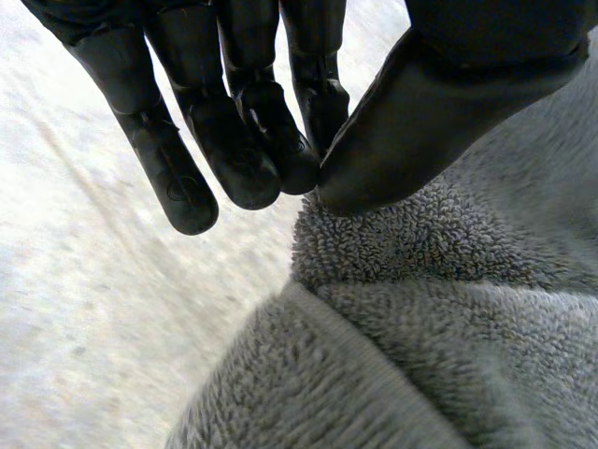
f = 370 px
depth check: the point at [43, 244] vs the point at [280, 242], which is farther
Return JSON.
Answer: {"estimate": "point at [280, 242]"}
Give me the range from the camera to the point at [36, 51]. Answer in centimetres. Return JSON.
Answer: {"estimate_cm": 64.0}
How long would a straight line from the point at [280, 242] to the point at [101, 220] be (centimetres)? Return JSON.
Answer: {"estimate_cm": 29.6}
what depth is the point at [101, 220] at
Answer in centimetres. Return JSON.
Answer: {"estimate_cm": 56.9}
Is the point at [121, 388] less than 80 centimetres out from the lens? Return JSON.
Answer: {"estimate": true}
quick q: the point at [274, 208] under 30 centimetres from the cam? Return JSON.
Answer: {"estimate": false}
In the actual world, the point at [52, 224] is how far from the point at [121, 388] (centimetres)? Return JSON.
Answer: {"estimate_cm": 26.0}
